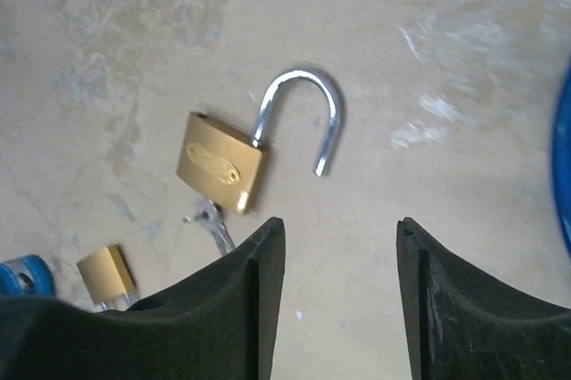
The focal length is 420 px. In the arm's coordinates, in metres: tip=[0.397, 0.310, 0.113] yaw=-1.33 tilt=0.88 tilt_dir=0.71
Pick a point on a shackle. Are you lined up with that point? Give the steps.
Shackle: at (311, 74)
Spot straight below the gripper: (426, 189)
Error right in the image ≈ -0.072 m
Error up in the image ≈ 0.067 m
Image right, in the arm's axes = (cos(yaw), sin(yaw)) = (cos(-1.33), sin(-1.33)) = (0.238, -0.971)
Image up, in the arm's axes = (-sin(yaw), cos(yaw)) = (0.971, 0.238)
Move = error right * image right + error up * image up = -0.072 * (0.238, -0.971) + 0.067 * (0.971, 0.238) = (0.048, 0.086) m
Target = tip + move = (0.397, 0.310) + (0.048, 0.086) = (0.445, 0.396) m
Length of the move = sqrt(0.048^2 + 0.086^2) = 0.098 m
Lined up (within 0.02 m)? 0.098 >= 0.02, so no
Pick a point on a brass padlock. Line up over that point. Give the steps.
Brass padlock: at (223, 155)
Spot straight below the gripper: (426, 189)
Error right in the image ≈ -0.136 m
Error up in the image ≈ 0.017 m
Image right, in the arm's axes = (cos(yaw), sin(yaw)) = (cos(-1.33), sin(-1.33)) = (0.238, -0.971)
Image up, in the arm's axes = (-sin(yaw), cos(yaw)) = (0.971, 0.238)
Move = error right * image right + error up * image up = -0.136 * (0.238, -0.971) + 0.017 * (0.971, 0.238) = (-0.016, 0.136) m
Target = tip + move = (0.397, 0.310) + (-0.016, 0.136) = (0.381, 0.446) m
Length of the move = sqrt((-0.016)^2 + 0.136^2) = 0.137 m
Already lined up (within 0.02 m)? 0.137 >= 0.02, so no
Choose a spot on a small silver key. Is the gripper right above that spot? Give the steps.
Small silver key: at (210, 215)
Spot straight below the gripper: (426, 189)
Error right in the image ≈ -0.168 m
Error up in the image ≈ -0.031 m
Image right, in the arm's axes = (cos(yaw), sin(yaw)) = (cos(-1.33), sin(-1.33)) = (0.238, -0.971)
Image up, in the arm's axes = (-sin(yaw), cos(yaw)) = (0.971, 0.238)
Move = error right * image right + error up * image up = -0.168 * (0.238, -0.971) + (-0.031) * (0.971, 0.238) = (-0.070, 0.156) m
Target = tip + move = (0.397, 0.310) + (-0.070, 0.156) = (0.327, 0.466) m
Length of the move = sqrt((-0.070)^2 + 0.156^2) = 0.171 m
Lined up (within 0.02 m)? 0.171 >= 0.02, so no
